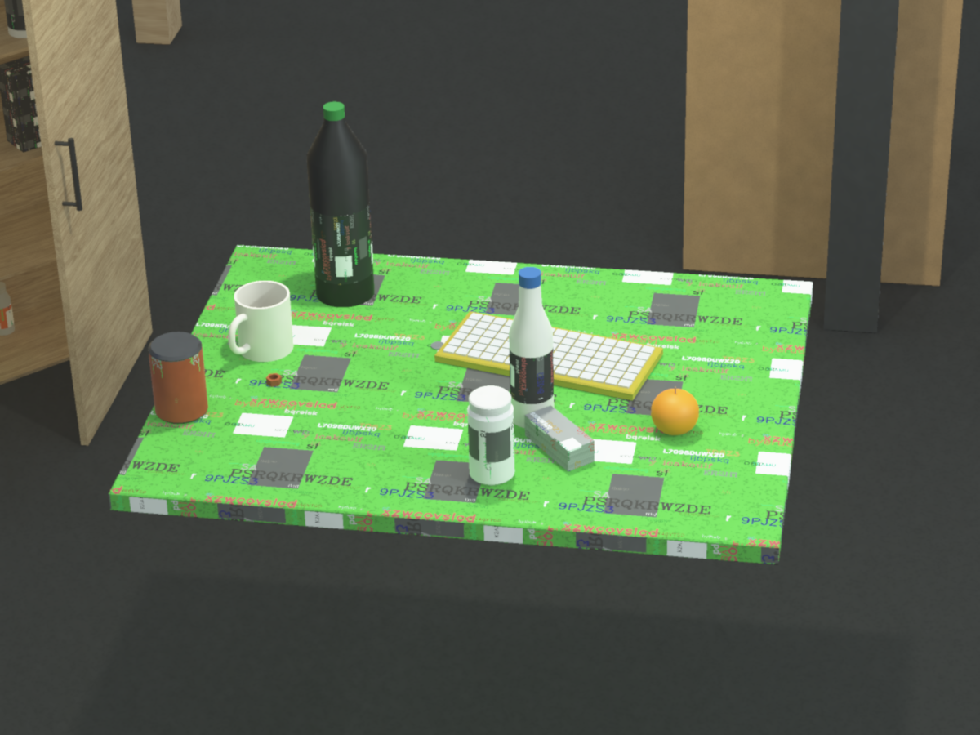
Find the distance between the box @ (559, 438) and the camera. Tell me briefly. The camera is 3.41 m from the box @ (559, 438).
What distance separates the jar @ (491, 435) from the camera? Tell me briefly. Around 3.33 m.
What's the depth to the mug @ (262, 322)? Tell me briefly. Roughly 3.62 m from the viewpoint.
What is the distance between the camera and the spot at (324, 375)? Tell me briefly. I'd estimate 3.62 m.
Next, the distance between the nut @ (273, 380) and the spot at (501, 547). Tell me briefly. 0.97 m
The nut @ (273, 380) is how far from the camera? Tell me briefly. Somewhere near 3.59 m.
